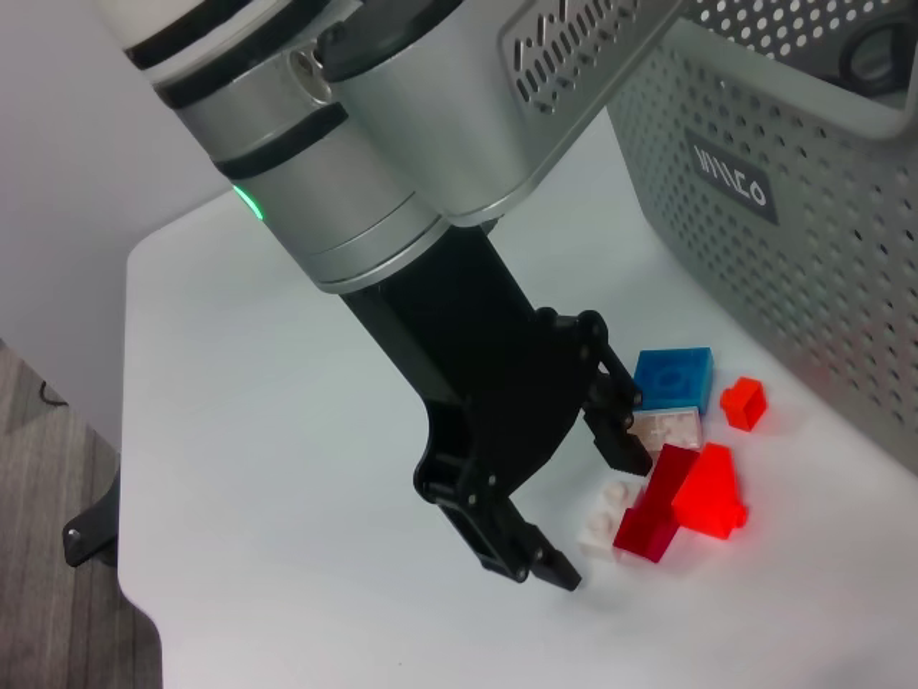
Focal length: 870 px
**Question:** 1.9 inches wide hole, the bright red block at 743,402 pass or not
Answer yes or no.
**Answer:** Yes.

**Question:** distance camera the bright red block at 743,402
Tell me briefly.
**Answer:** Maybe 13.7 inches.

